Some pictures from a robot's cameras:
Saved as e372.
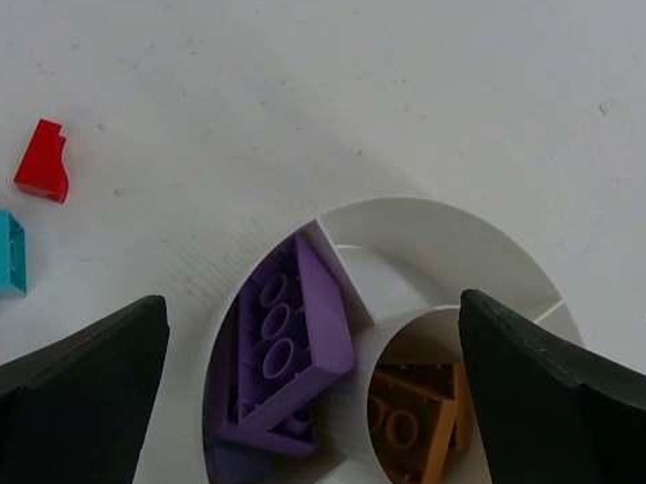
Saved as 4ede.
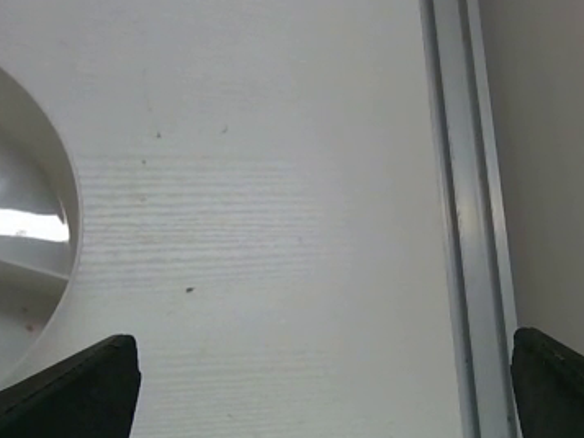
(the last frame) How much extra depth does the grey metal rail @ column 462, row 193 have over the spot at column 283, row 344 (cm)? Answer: roughly 8.3 cm
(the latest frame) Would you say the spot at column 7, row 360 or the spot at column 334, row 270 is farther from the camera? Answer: the spot at column 334, row 270
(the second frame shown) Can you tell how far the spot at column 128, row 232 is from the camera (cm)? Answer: roughly 34.7 cm
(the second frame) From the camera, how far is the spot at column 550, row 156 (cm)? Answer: roughly 43.9 cm
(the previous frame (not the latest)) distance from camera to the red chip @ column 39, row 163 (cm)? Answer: roughly 23.6 cm
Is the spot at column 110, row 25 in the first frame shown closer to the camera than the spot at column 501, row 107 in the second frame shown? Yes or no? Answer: yes
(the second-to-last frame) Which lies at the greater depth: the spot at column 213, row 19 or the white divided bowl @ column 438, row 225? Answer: the spot at column 213, row 19
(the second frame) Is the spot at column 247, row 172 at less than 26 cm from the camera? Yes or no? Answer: no
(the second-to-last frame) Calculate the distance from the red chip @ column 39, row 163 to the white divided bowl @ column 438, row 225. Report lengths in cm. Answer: roughly 17.5 cm
